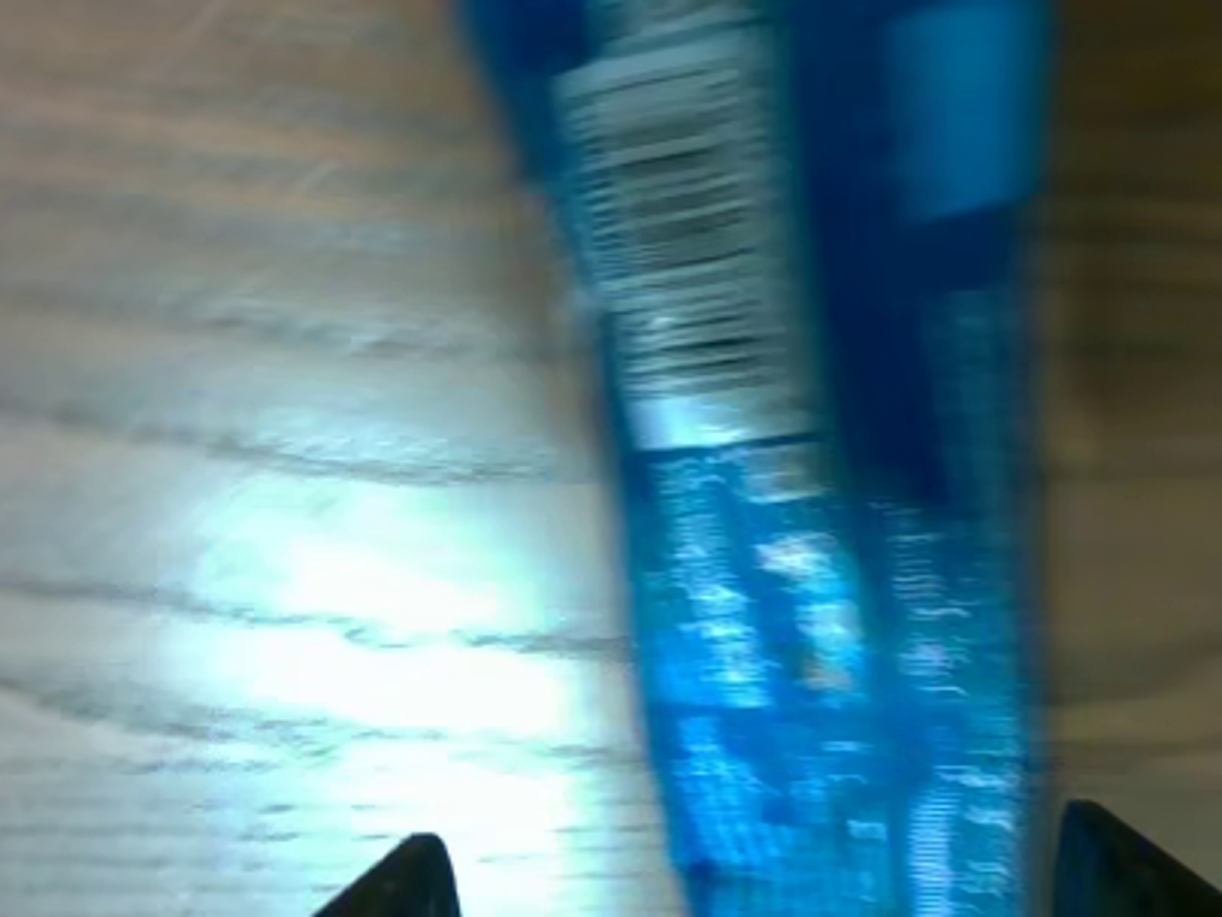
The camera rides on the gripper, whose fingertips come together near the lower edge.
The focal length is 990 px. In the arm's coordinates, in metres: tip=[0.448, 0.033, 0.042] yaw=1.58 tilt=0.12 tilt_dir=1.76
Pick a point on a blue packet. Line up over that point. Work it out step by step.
Blue packet: at (787, 564)
Going straight down, the gripper lands at: (690, 659)
Error right in the image ≈ 0.012 m
Error up in the image ≈ 0.016 m
Image right, in the arm's axes = (cos(yaw), sin(yaw)) = (cos(1.58), sin(1.58)) = (-0.009, 1.000)
Image up, in the arm's axes = (-sin(yaw), cos(yaw)) = (-1.000, -0.009)
Move = error right × image right + error up × image up = 0.012 × (-0.009, 1.000) + 0.016 × (-1.000, -0.009) = (-0.016, 0.012) m
New position = tip + move = (0.448, 0.033) + (-0.016, 0.012) = (0.432, 0.045) m
Length of the move = √((-0.016)² + 0.012²) = 0.02000 m
Lined up already (within 0.02 m)? 0.02000 ≥ 0.02, so no
